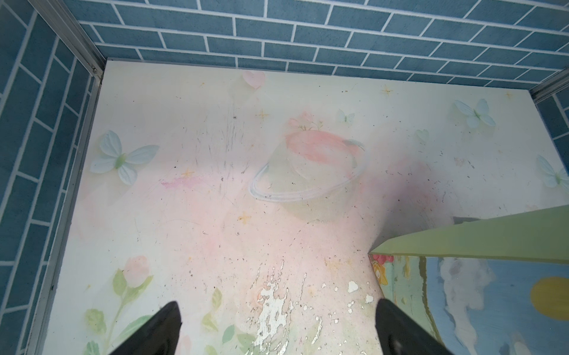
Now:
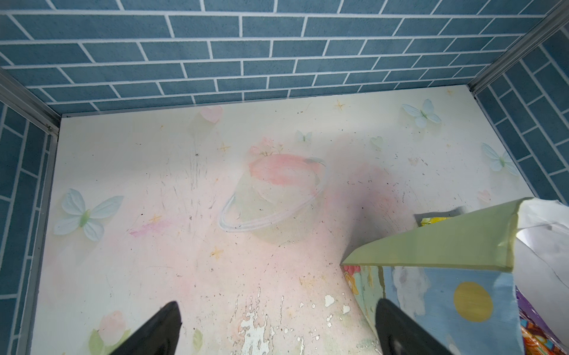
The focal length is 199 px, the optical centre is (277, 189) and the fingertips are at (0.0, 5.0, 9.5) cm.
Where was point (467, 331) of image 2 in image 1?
[547, 330]
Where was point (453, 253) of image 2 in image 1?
[531, 246]
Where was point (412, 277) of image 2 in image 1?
[469, 269]
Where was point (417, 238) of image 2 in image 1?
[474, 229]
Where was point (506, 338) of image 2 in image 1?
out of view
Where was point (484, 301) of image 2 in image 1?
out of view
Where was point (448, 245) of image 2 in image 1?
[524, 238]
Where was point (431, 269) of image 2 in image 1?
[498, 261]
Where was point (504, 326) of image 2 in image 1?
out of view
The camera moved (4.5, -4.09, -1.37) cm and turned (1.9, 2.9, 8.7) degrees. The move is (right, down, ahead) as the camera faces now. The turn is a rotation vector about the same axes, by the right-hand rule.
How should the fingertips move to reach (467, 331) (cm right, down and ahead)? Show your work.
Same point in image 1: (547, 330)
Lens distortion: small
Without the rotation = (547, 330) rotated by (-1.9, -2.9, -8.7) degrees = (542, 290)
Parallax in x = 542 - 467 = 75 px
Pixels from centre = 542 - 277 = 265 px
Depth = (focal length * move right - pixels from centre * move ahead) / parallax = (199 * 4.5 - 265 * (-1.37)) / 75 = (895.5 - (-363.05)) / 75 = 1258.55 / 75 = 16.8 cm
Right of the camera: about 16.1 cm
Down from the camera: about 11.2 cm
Offset = (right, down, depth) - fingertips = (16.1, 11.2, 16.8) - (0.0, 5.0, 9.5) = (16.1, 6.2, 7.3) cm
Between the fingers? no
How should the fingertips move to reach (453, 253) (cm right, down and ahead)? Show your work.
Same point in image 1: (531, 246)
Lens distortion: small
Without the rotation = (531, 246) rotated by (-1.9, -2.9, -8.7) degrees = (513, 213)
Parallax in x = 513 - 453 = 60 px
Pixels from centre = 513 - 277 = 236 px
Depth = (focal length * move right - pixels from centre * move ahead) / parallax = (199 * 4.5 - 236 * (-1.37)) / 60 = (895.5 - (-323.32)) / 60 = 1218.82 / 60 = 20.3 cm
Right of the camera: about 18.0 cm
Down from the camera: about 6.0 cm
Offset = (right, down, depth) - fingertips = (18.0, 6.0, 20.3) - (0.0, 5.0, 9.5) = (18.0, 1.0, 10.8) cm
Between the fingers? no
